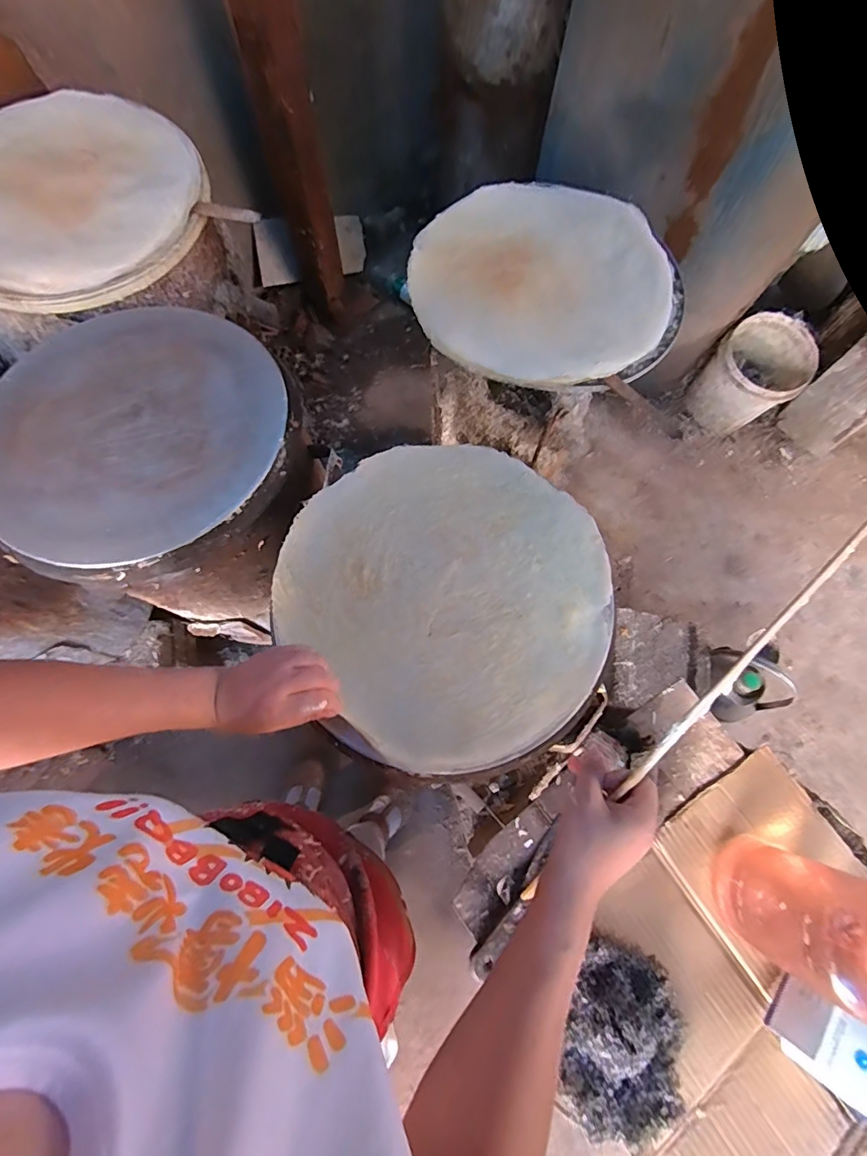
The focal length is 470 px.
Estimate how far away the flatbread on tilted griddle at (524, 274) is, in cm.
66.4
